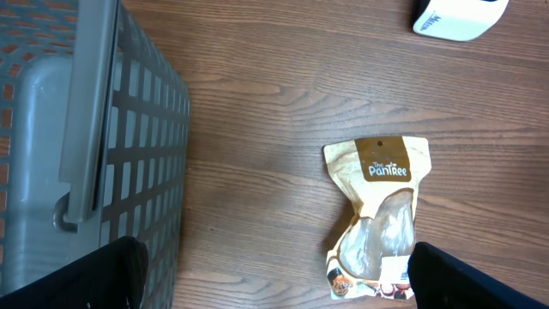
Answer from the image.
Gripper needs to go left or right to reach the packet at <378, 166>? right
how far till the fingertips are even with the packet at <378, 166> roughly 0.260 m
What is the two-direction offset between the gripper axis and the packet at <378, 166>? 0.139 m to the right, then 0.105 m down
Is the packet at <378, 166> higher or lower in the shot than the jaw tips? higher
